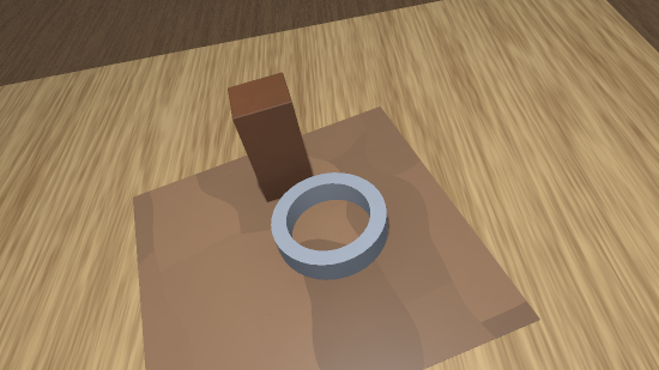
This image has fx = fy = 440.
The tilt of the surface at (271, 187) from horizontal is 90 degrees.
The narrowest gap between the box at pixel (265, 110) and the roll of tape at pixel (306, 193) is 0.6 cm.
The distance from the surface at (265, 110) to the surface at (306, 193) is 9.0 cm.
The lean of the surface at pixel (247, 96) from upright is 90 degrees.
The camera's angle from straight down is 43 degrees.
